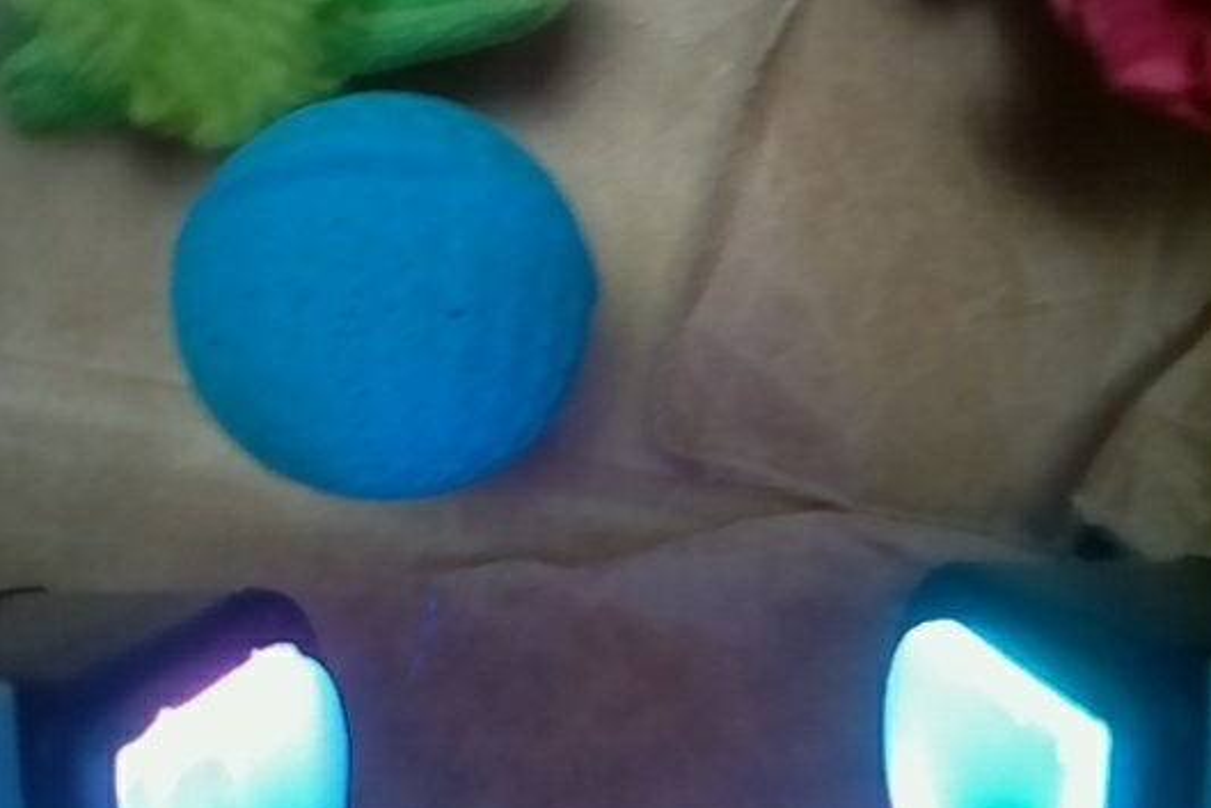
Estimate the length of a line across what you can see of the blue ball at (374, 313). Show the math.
Physical size ≈ 3.8 cm
Edges: (263, 461), (507, 137)
Size in pixels = sqrt((507 - 263)^2 + (461 - 137)^2) = 406 px
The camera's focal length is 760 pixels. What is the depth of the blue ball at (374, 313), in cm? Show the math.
Distance from the camera = focal length * physical size / size in pixels = 760 * 3.8 / 406 = 7.1 cm
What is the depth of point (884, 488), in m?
0.096
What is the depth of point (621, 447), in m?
0.099
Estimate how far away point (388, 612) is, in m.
0.100
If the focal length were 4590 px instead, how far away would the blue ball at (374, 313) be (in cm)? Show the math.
Distance from the camera = focal length * physical size / size in pixels = 4590 * 3.8 / 406 = 43.0 cm
